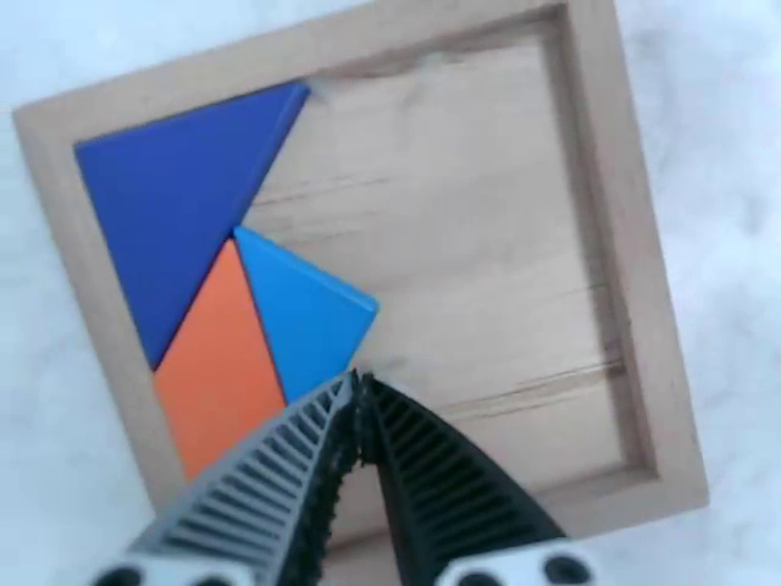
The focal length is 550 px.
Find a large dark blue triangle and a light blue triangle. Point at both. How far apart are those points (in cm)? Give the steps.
Large dark blue triangle: at (172, 200), depth ≈ 10.0 cm
Light blue triangle: at (305, 316), depth ≈ 10.5 cm
Gap across the image ≈ 3.1 cm
Depth gap = 10.5 - 10.0 = 0.5 cm
Total distance = √(gap across the image² + depth gap²) = √(3.1² + 0.5²) = 3.1 cm
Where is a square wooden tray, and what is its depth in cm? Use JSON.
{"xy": [616, 243], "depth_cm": 10.8}
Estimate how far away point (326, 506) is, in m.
0.10
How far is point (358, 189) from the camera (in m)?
0.11
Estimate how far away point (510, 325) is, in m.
0.11
